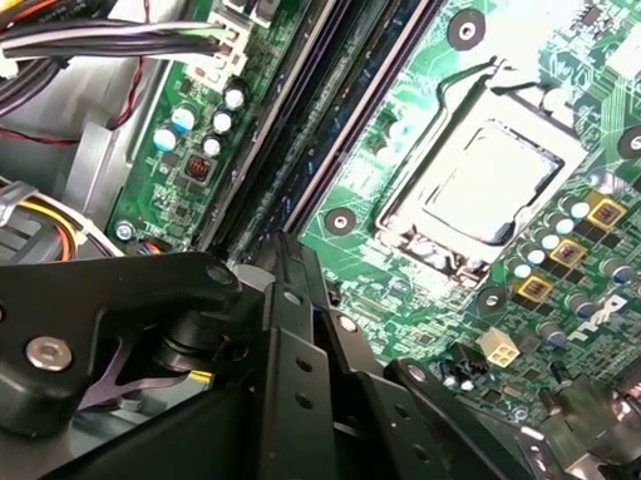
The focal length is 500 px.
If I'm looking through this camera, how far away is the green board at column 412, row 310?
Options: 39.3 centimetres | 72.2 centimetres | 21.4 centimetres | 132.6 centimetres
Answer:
21.4 centimetres
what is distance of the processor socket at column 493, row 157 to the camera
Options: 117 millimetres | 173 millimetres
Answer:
173 millimetres
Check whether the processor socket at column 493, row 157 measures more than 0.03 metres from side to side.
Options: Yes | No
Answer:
Yes
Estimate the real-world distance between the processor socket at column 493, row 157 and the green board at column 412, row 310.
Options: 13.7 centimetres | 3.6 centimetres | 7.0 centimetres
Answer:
7.0 centimetres
